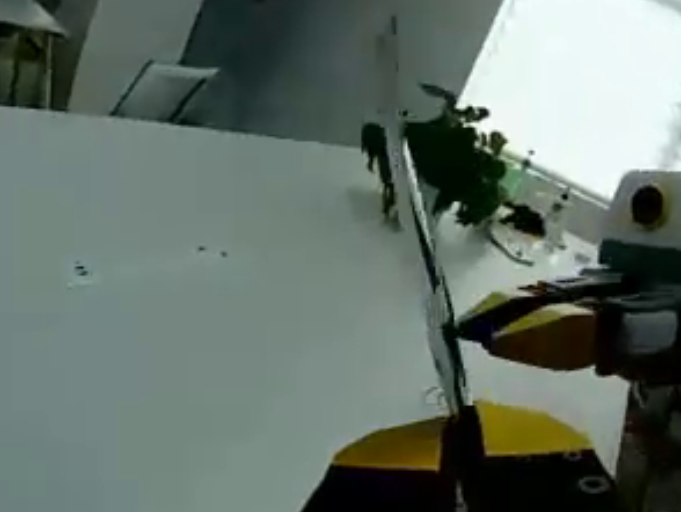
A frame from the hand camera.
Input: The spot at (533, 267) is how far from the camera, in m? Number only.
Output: 1.2
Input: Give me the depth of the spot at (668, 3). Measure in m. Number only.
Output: 1.9
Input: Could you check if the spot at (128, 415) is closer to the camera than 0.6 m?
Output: Yes
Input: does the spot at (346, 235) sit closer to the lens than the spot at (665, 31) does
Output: Yes
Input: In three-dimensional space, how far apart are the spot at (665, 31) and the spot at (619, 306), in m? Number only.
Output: 2.6
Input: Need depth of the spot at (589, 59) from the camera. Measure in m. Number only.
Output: 2.2
